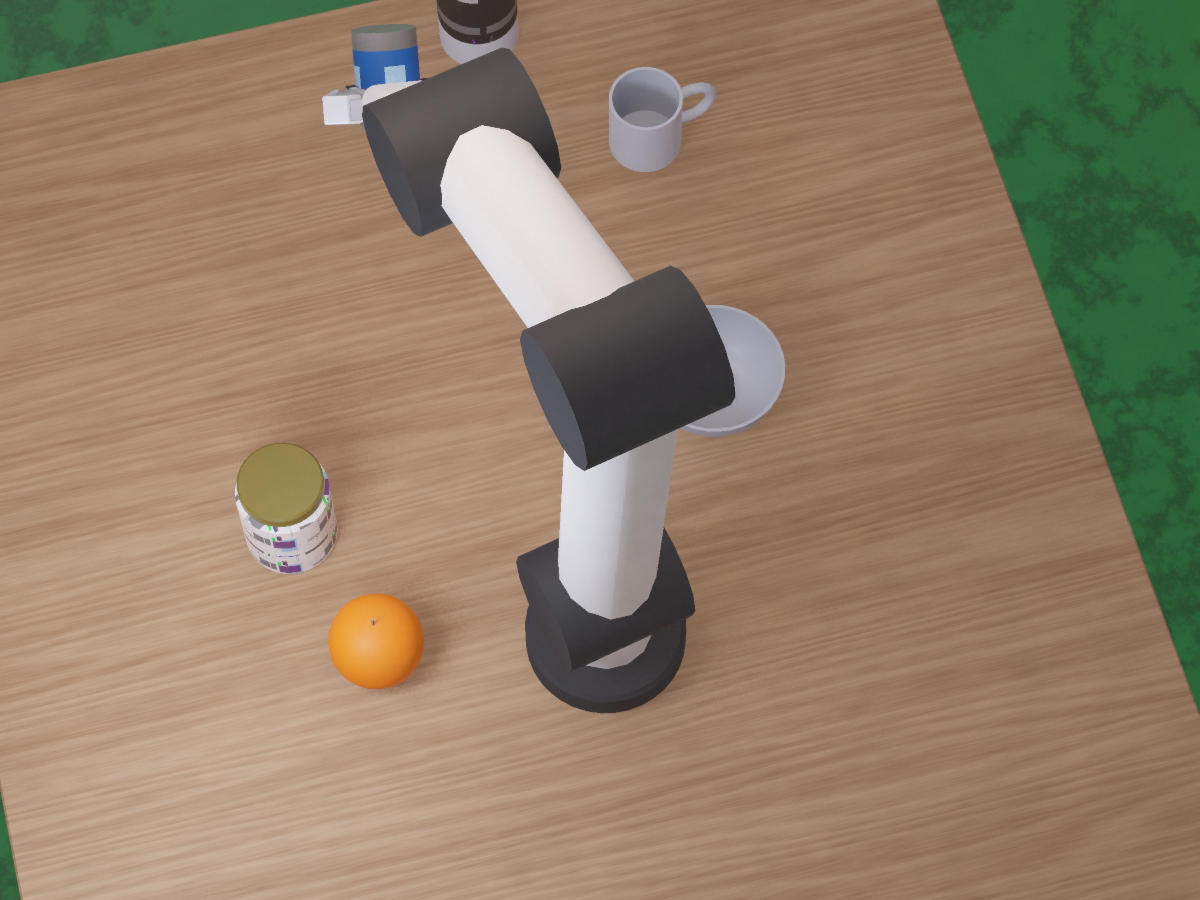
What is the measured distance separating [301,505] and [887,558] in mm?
523

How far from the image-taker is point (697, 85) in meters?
2.884

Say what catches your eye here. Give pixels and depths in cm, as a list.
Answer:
- mug [650,117]: 294.2 cm

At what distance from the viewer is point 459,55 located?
296.2cm

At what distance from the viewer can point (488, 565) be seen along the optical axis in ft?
9.014

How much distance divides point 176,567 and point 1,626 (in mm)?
161

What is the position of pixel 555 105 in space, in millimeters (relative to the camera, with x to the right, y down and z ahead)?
(-42, -329, 2953)

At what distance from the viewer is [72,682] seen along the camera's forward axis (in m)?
2.701

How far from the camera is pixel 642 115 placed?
115.88 inches

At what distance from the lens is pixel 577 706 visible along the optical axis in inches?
105.52

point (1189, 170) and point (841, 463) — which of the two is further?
point (1189, 170)

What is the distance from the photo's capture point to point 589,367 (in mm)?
2112

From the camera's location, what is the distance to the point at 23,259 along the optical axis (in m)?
2.883

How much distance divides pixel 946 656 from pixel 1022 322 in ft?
1.120

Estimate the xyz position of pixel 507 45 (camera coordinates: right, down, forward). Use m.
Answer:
(-0.089, -0.387, 2.961)

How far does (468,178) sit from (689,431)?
56.1 centimetres

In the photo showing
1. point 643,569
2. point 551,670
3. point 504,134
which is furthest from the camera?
point 551,670

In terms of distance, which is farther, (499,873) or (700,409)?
(499,873)
